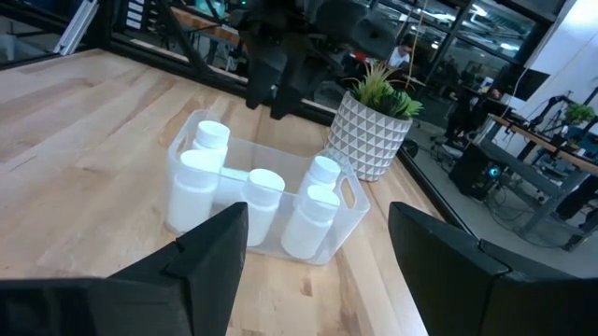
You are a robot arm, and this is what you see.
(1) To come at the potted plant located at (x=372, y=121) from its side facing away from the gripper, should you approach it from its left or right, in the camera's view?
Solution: right
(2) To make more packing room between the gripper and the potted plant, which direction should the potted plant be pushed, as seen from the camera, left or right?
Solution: right
